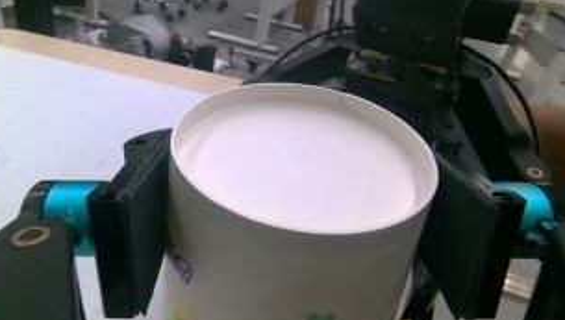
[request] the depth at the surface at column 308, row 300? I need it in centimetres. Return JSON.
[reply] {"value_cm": 7.6}
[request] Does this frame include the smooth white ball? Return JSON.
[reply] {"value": false}
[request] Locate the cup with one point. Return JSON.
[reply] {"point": [302, 165]}
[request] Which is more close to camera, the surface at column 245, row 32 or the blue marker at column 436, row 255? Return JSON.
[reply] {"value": null}
